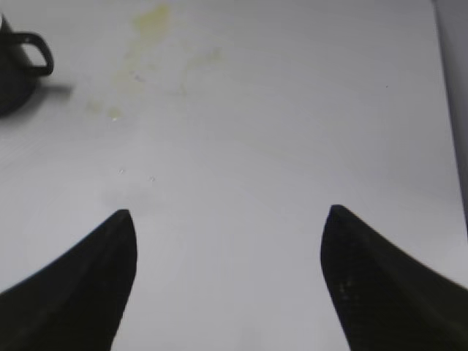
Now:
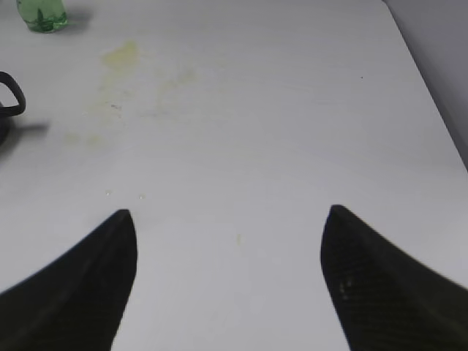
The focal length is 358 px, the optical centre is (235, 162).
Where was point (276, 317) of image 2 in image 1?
[255, 314]
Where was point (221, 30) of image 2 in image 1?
[257, 8]
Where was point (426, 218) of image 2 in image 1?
[413, 246]
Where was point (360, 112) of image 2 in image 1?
[376, 126]
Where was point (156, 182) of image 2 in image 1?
[167, 166]
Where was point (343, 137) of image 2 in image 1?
[354, 149]
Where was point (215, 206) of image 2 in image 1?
[219, 200]
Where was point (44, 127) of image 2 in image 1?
[68, 90]
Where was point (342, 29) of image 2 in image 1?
[380, 28]
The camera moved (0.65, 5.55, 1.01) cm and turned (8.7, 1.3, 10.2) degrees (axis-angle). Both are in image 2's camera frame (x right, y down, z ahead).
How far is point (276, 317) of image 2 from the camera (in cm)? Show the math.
Same point in image 1: (255, 314)
Lens distortion: small
Without the rotation = (255, 314) rotated by (-8.7, -1.3, -10.2) degrees = (282, 377)
Shift in y = 377 - 317 = 60 px
Pixels from centre = 377 - 162 = 215 px
Depth = (focal length · move down - pixels from centre · move ahead) / shift = (358 · 5.55 - 215 · 1.01) / 60 = (1986.9 - 217.15) / 60 = 1769.75 / 60 = 29.5 cm
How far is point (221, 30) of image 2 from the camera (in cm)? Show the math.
Same point in image 1: (257, 8)
Lens distortion: small
Without the rotation = (257, 8) rotated by (-8.7, -1.3, -10.2) degrees = (226, 68)
Shift in y = 68 - 30 = 38 px
Pixels from centre = 68 - 162 = -94 px
Depth = (focal length · move down - pixels from centre · move ahead) / shift = (358 · 5.55 - (-94) · 1.01) / 38 = (1986.9 - (-94.94)) / 38 = 2081.84 / 38 = 54.8 cm
